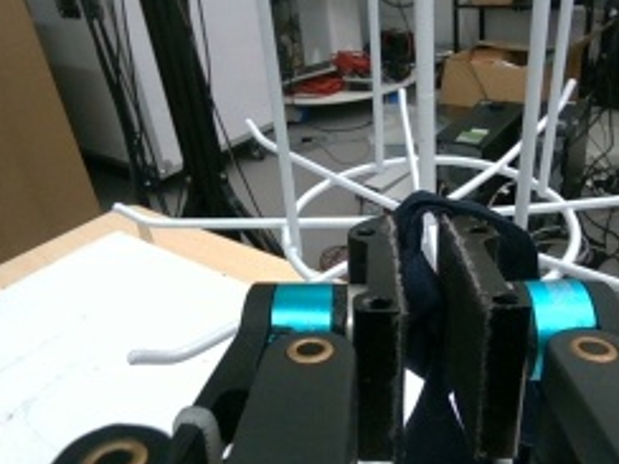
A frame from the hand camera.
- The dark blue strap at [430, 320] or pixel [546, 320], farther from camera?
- The dark blue strap at [430, 320] lies farther out.
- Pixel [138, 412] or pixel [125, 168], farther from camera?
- Pixel [125, 168] lies farther out.
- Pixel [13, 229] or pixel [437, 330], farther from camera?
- Pixel [13, 229] lies farther out.
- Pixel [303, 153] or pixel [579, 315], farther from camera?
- Pixel [303, 153] lies farther out.
